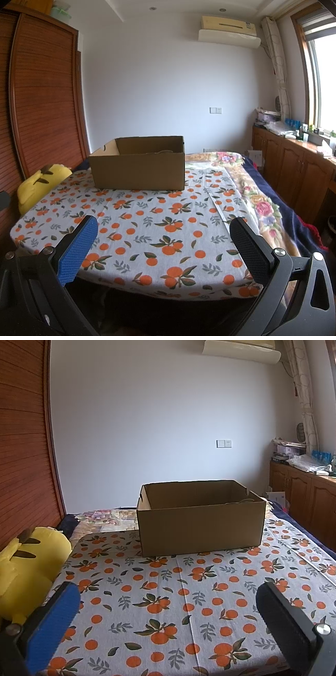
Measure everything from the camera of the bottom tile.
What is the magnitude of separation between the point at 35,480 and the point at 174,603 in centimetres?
100.4

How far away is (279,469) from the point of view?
2.092 meters

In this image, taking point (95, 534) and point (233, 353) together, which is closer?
point (95, 534)

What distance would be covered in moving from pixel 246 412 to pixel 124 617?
7.780ft

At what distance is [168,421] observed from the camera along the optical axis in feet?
6.812

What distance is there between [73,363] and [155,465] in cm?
154.4

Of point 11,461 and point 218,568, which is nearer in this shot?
point 218,568

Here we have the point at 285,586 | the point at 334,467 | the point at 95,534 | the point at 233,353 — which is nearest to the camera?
the point at 285,586

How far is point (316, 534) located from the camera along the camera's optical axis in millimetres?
1546

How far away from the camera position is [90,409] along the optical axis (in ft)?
6.415

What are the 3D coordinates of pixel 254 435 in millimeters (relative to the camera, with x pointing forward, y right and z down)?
(2180, 983, -840)

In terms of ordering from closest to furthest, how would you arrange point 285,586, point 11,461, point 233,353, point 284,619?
1. point 284,619
2. point 285,586
3. point 11,461
4. point 233,353

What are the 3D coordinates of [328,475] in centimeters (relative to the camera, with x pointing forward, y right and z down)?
(147.3, 143.3, -32.6)

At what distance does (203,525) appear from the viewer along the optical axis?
1.552 feet

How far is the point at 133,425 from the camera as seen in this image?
2.064 m

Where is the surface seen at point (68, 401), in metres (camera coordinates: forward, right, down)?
(1.889, -1.072, -1.178)

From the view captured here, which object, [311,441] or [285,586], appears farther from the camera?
[311,441]

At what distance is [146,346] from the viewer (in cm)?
176.4

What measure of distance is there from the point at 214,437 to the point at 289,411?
1.072 meters

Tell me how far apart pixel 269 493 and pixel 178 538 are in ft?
6.625

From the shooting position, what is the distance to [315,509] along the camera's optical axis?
154.5cm

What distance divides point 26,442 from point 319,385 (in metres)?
2.591

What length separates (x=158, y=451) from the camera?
217.7cm
